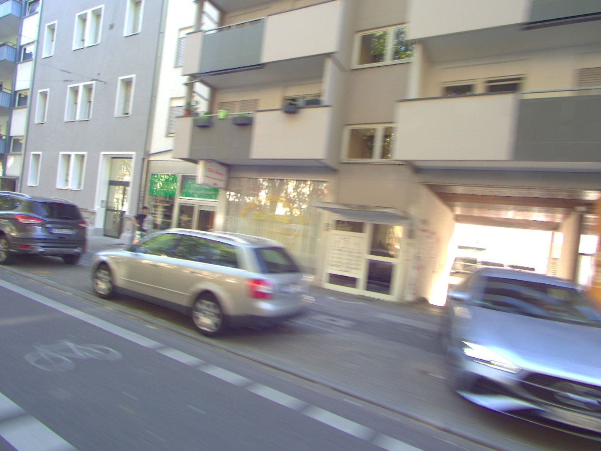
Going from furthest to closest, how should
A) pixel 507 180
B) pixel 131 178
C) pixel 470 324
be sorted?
1. pixel 131 178
2. pixel 507 180
3. pixel 470 324

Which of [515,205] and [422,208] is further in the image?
[515,205]

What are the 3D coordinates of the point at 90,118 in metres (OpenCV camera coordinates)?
(-10.12, -4.94, 17.48)

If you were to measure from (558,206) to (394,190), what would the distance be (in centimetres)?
486

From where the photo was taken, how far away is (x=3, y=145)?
71.5ft

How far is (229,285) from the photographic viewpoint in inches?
202

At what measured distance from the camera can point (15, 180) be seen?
20858mm

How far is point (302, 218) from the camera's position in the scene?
11.9m

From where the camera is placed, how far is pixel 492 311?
475cm

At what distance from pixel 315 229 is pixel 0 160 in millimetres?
22070

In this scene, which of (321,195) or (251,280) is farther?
(321,195)

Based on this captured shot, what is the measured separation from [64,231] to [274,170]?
6419 mm

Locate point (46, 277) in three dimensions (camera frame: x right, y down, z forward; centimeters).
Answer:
(-561, 110, 785)

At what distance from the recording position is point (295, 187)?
479 inches

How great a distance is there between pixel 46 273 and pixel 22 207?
1.68m

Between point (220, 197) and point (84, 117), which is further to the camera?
point (84, 117)

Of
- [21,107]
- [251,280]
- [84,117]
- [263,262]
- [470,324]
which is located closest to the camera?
[470,324]

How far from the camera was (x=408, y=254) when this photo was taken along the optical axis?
33.6ft

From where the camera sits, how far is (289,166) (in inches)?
477

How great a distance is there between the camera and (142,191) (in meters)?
15.3

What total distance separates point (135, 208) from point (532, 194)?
14.1 meters

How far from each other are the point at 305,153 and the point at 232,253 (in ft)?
17.2

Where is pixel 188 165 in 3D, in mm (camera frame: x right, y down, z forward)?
(-4390, -2257, 14380)
